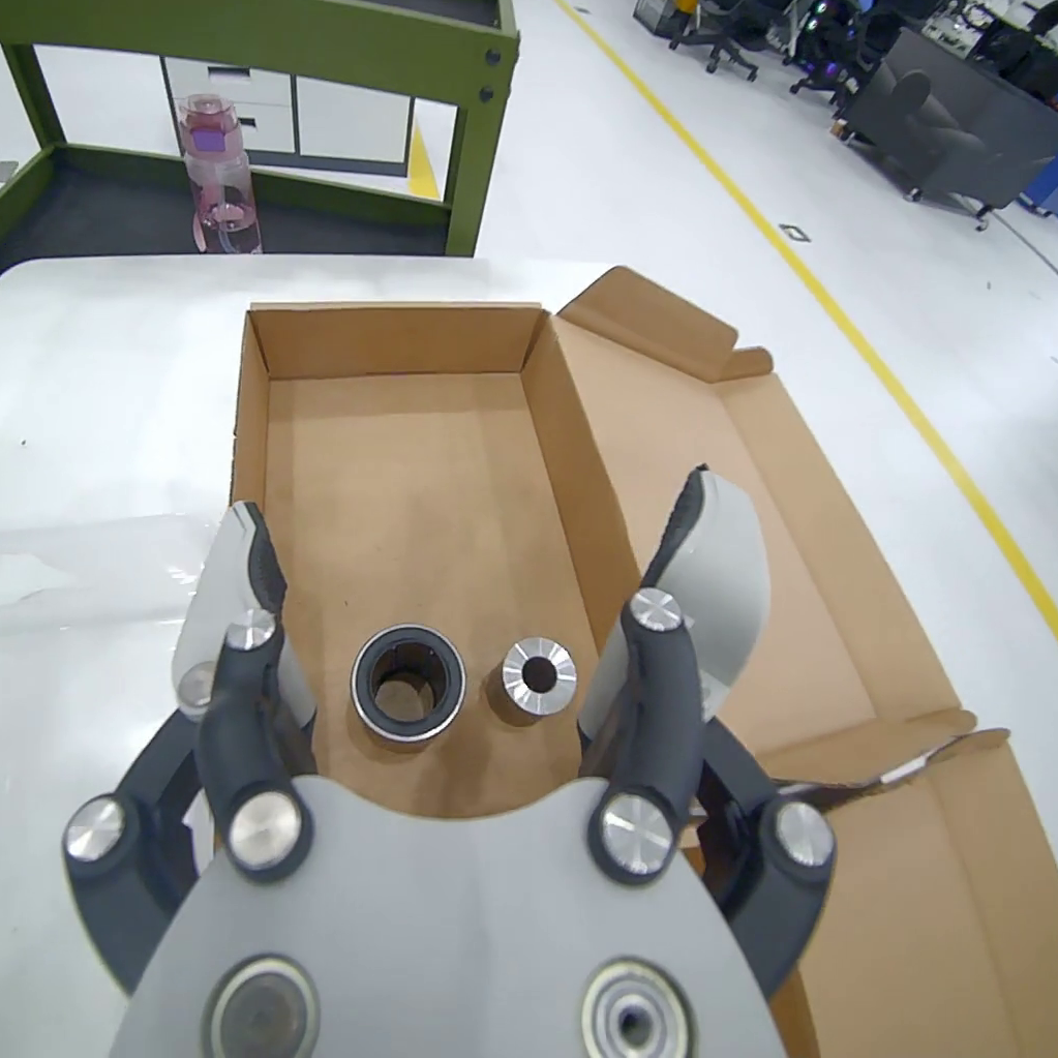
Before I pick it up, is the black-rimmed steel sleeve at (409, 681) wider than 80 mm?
No.
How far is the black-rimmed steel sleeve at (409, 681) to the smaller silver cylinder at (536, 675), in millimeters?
The distance is about 71 mm.
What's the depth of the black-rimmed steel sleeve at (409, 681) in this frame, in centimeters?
27.5 cm, roughly.
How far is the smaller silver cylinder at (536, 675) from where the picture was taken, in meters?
Roughly 0.259 m from the viewpoint.
